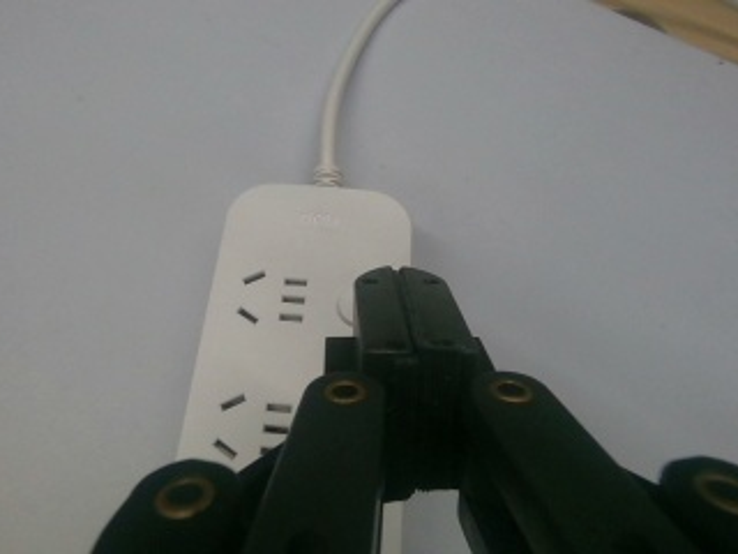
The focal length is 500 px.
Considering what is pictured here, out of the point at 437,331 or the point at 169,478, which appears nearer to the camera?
the point at 169,478

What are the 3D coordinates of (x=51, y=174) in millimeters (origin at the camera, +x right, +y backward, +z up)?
(-145, -220, 47)

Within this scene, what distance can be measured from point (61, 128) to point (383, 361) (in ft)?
0.753

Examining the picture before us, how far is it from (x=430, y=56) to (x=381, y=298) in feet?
0.680

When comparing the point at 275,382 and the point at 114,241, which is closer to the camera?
the point at 275,382

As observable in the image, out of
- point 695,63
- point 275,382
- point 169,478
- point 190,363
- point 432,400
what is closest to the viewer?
point 169,478

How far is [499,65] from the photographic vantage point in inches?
10.60

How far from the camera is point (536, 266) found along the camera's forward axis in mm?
220

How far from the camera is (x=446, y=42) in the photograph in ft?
0.896

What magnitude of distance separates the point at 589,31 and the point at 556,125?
7.5 centimetres

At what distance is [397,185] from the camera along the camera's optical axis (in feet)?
0.764

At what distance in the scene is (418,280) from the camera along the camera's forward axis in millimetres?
117

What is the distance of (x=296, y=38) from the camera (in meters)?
0.266

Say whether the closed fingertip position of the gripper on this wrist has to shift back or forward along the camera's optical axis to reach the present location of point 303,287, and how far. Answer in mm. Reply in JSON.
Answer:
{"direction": "forward", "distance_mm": 62}

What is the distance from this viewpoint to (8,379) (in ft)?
0.593

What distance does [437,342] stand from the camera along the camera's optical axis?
0.082 metres

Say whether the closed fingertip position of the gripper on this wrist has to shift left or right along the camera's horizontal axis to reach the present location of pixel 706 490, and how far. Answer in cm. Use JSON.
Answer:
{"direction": "right", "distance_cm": 3.5}

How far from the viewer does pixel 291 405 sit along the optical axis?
15.7 centimetres

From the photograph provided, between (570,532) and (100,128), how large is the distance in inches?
10.02

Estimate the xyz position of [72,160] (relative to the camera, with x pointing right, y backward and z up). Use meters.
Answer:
(-0.137, -0.224, 0.054)

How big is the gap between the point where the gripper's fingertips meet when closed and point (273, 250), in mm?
79

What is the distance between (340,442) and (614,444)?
0.165 m

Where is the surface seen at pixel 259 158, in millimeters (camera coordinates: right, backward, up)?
(-51, -232, 56)

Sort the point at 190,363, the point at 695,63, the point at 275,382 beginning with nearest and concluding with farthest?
the point at 275,382 < the point at 190,363 < the point at 695,63

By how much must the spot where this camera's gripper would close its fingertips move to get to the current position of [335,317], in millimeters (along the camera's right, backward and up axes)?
(-14, -58, -7)
